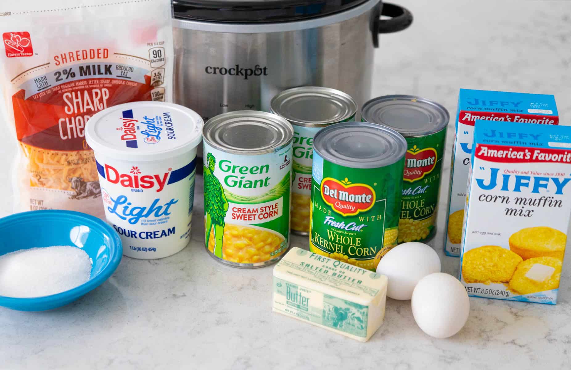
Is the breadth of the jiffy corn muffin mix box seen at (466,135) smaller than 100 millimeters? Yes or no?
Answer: yes
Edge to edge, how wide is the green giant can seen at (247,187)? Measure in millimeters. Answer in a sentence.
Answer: I'd put it at 71 millimeters.
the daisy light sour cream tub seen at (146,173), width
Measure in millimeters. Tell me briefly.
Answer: Roughly 97 millimeters.
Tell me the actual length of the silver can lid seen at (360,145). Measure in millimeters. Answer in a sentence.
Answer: I'd say 76 millimeters.
